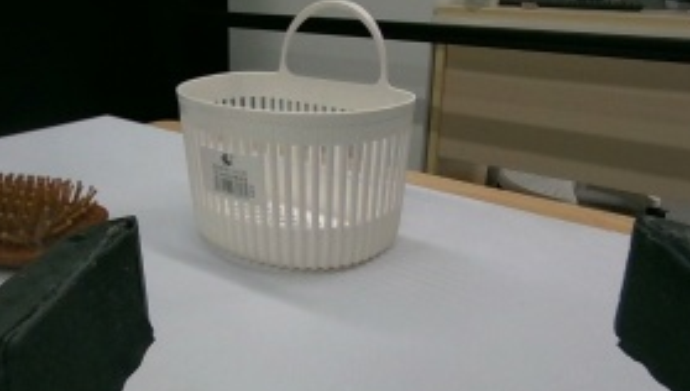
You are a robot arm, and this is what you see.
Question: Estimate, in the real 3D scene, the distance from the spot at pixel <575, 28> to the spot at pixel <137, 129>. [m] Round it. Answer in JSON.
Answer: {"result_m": 1.02}

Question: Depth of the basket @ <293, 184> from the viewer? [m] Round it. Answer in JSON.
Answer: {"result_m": 0.31}

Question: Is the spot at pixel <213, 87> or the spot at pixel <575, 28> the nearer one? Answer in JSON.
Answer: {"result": "spot at pixel <213, 87>"}

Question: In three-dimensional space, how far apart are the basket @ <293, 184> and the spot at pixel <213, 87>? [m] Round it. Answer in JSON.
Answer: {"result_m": 0.13}

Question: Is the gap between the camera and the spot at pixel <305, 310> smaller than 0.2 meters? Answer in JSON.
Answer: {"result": false}

